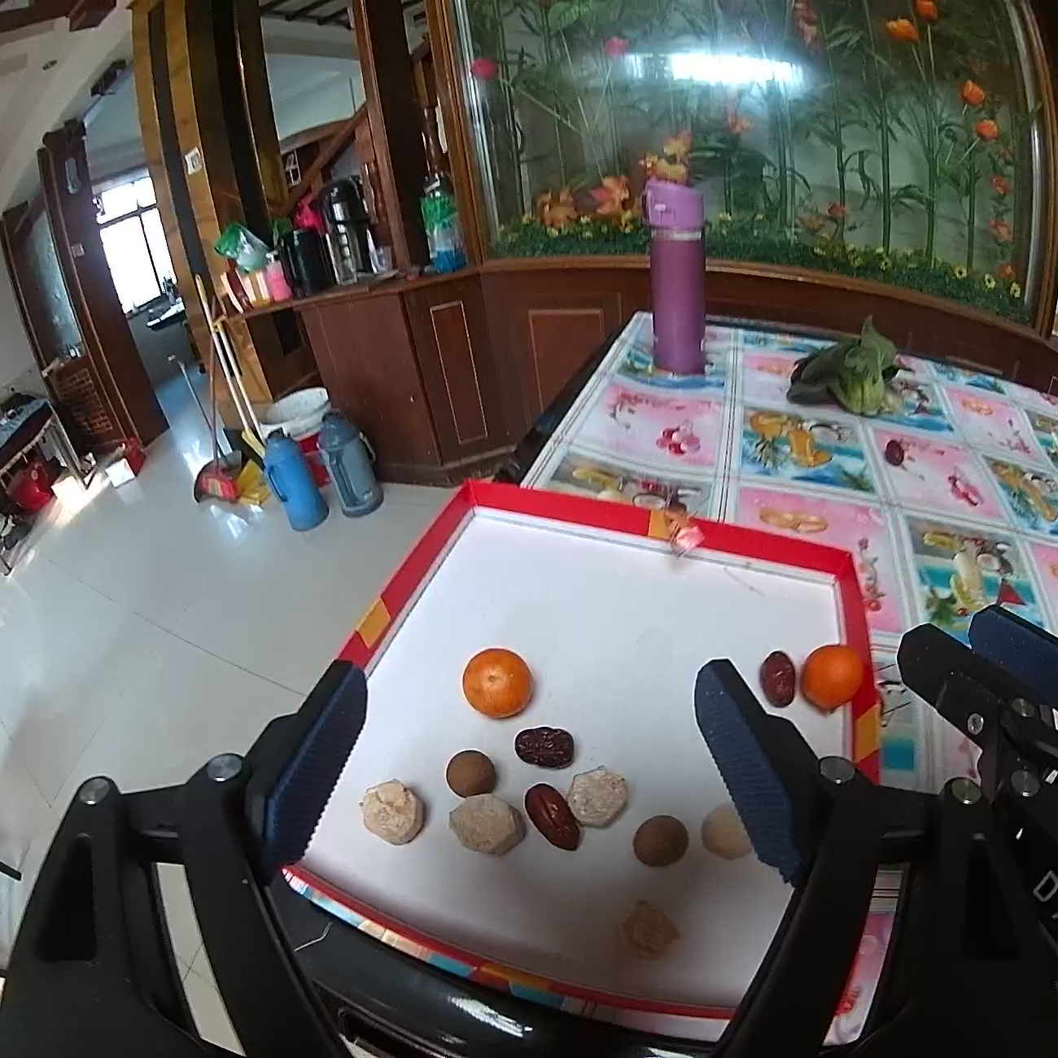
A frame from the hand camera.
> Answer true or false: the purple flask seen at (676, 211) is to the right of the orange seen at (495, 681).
True
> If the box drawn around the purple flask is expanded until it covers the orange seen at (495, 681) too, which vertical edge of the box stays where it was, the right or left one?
Right
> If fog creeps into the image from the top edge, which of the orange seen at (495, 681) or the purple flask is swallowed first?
The purple flask
